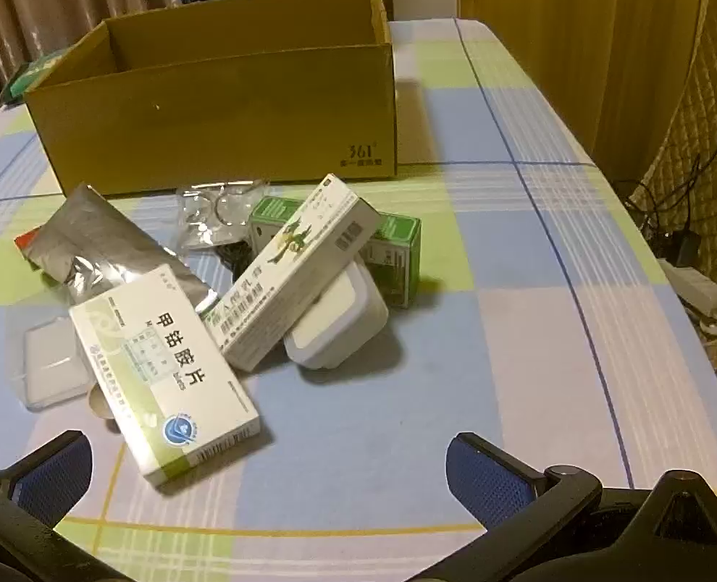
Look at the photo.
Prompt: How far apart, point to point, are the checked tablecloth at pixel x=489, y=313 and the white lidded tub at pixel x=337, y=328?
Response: 11.7 cm.

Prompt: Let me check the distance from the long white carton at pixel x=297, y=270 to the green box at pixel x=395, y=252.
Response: 6.6 cm.

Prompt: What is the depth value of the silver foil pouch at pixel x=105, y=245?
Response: 36.3 cm.

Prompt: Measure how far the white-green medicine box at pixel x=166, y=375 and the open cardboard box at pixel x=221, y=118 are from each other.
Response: 24.3 cm.

